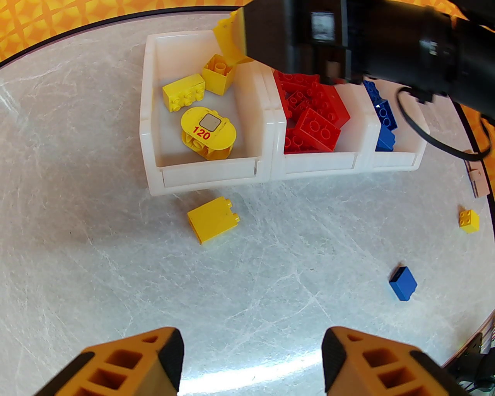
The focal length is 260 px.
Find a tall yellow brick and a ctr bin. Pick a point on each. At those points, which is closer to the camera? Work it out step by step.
Tall yellow brick: pixel (214, 219), depth ≈ 24.3 cm
Ctr bin: pixel (317, 164), depth ≈ 26.9 cm
Comparison: 24.3 < 26.9
Answer: tall yellow brick
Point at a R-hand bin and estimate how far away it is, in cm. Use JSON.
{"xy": [394, 162], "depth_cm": 30.0}
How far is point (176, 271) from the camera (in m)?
0.254
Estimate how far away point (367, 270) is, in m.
0.297
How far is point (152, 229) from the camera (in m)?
0.260
